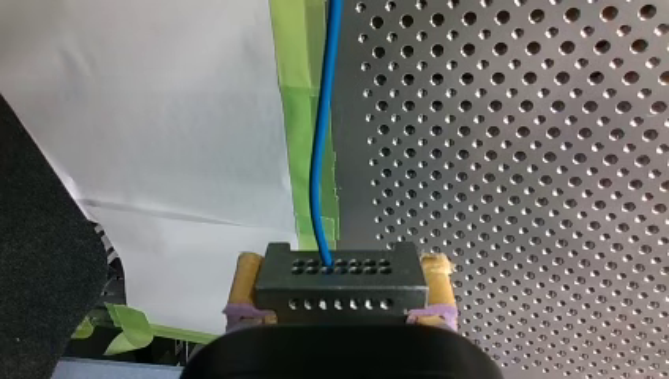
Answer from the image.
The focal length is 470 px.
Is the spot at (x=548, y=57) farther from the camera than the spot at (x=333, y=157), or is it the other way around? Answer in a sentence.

The spot at (x=333, y=157) is further away.

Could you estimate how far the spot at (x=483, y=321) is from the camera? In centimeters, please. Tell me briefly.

Looks like 47.0 cm.

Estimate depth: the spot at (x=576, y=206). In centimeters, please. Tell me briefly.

36.7 cm.

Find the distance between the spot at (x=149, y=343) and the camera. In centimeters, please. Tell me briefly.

Approximately 67.3 cm.

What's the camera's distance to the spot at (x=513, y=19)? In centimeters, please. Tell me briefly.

29.9 cm from the camera.

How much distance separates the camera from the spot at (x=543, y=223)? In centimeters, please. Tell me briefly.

Maybe 38.6 cm.

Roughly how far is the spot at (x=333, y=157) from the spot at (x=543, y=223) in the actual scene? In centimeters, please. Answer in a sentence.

I get 17.9 cm.

